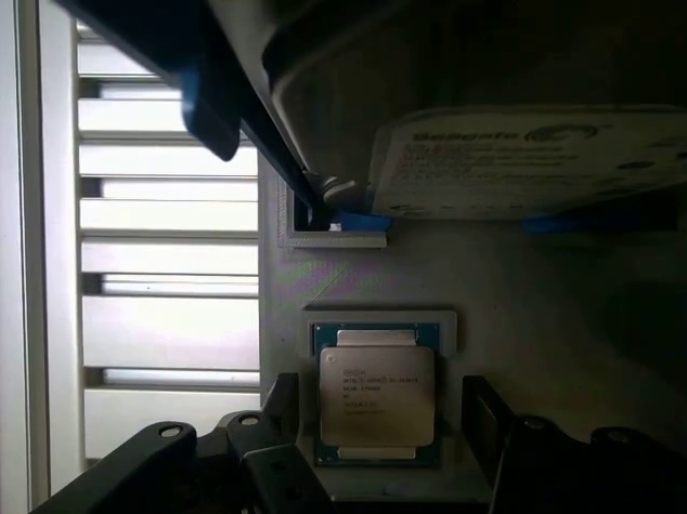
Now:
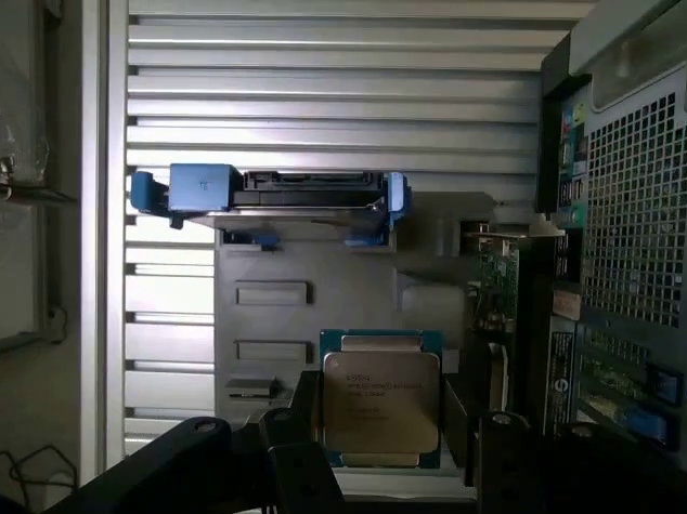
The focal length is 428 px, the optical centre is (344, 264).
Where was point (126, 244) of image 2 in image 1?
[82, 235]
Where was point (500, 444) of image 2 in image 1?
on the gripper
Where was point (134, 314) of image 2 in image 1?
[103, 370]
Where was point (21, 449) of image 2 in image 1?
out of view
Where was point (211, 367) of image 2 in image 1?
hidden
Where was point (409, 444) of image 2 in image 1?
moved
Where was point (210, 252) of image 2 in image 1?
[250, 249]
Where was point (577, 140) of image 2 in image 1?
out of view
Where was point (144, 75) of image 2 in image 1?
out of view
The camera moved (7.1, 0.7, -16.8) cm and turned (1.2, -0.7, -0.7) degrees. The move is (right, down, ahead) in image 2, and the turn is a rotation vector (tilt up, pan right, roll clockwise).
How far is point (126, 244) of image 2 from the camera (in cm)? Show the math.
In image 1: (82, 235)
Lens distortion: small
With the camera's turn undone = (82, 235) rotated by (-1.2, 0.7, 0.7) degrees = (90, 241)
Disparity in x = 90 - 126 = -36 px
Pixels from centre = 90 - 344 = -254 px
Depth = (focal length · move right - pixels from centre · move ahead) / disparity = (428 · 7.1 - (-254) · (-16.8)) / (-36) = (3038.8 - 4267.2) / (-36) = -1228.4 / (-36) = 34.1 cm
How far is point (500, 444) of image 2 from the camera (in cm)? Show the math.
In image 1: it moves with the camera, so can't triangulate
Estimated depth ≈ 9.0 cm
